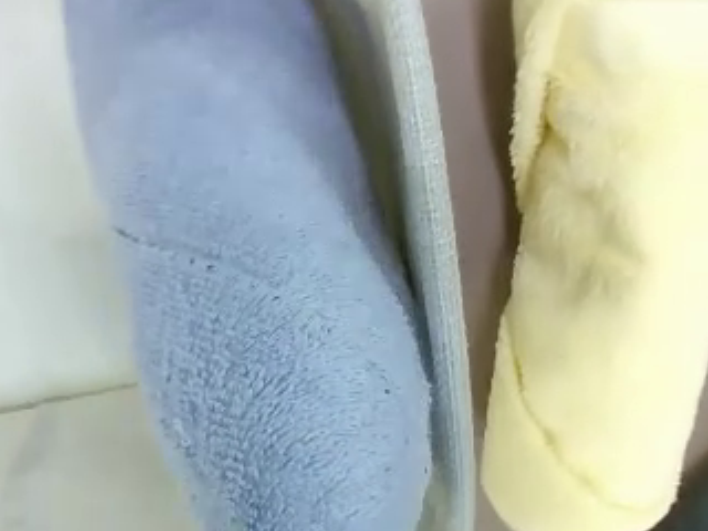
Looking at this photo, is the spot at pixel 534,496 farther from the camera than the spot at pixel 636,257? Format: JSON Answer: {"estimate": true}
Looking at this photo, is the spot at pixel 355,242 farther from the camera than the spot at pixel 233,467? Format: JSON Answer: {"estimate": true}
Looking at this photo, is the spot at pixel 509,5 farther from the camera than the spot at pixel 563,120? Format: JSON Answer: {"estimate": true}
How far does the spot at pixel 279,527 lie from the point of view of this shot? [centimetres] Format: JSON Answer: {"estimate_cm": 11.9}
